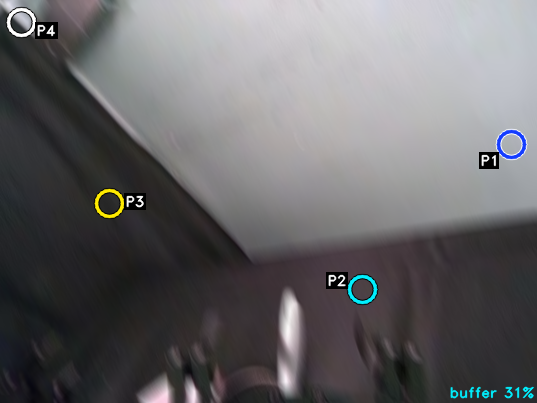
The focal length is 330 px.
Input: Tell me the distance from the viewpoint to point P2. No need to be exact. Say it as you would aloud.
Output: Thirty-seven centimetres.
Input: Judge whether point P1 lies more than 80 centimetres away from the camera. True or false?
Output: False.
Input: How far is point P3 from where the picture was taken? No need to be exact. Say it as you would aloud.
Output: Ninety-two centimetres.
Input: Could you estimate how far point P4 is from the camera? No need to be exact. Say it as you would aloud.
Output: Seventy-six centimetres.
